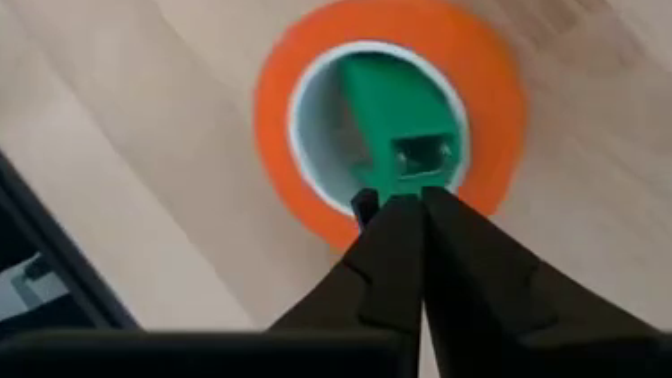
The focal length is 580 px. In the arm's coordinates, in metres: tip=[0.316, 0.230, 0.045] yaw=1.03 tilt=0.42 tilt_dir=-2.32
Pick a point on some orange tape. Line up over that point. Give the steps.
Orange tape: pixel (393, 117)
Where the gripper would land: (470, 145)
Offset right in the image ≈ -0.006 m
Offset up in the image ≈ 0.016 m
Image right, in the arm's axes = (cos(yaw), sin(yaw)) = (cos(1.03), sin(1.03)) = (0.515, 0.857)
Image up, in the arm's axes = (-sin(yaw), cos(yaw)) = (-0.857, 0.515)
Move = offset right × image right + offset up × image up = -0.006 × (0.515, 0.857) + 0.016 × (-0.857, 0.515) = (-0.017, 0.003) m
New position = tip + move = (0.316, 0.230) + (-0.017, 0.003) = (0.299, 0.233) m
Distance to move = √((-0.017)² + 0.003²) = 0.017 m
Lined up already (within 0.02 m)? 0.017 < 0.02, so yes
